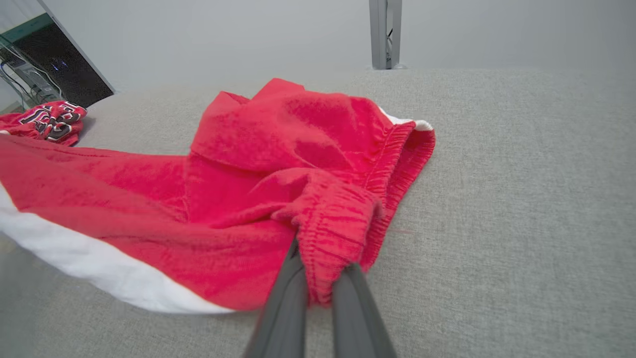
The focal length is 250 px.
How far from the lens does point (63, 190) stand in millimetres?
154

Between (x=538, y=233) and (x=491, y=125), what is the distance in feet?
0.383

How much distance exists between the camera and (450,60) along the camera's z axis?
0.553 meters

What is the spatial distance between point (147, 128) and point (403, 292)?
0.396 meters

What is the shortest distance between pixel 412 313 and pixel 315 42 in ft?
2.126

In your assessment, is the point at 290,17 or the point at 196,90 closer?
the point at 196,90

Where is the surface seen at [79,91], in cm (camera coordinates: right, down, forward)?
(-139.2, -63.3, 136.8)

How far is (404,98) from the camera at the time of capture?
0.912ft

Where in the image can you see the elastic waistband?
[328, 234]

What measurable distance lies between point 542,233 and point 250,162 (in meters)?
0.193

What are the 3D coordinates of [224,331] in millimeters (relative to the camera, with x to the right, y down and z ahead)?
(-61, 87, 159)

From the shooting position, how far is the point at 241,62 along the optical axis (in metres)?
0.691

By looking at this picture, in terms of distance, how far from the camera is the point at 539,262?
14.4cm

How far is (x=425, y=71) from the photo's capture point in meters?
0.326

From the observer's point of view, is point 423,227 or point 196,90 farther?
point 196,90

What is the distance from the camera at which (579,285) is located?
13.4 cm

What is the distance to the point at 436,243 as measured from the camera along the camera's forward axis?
0.533ft

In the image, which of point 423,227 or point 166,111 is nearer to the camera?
point 423,227
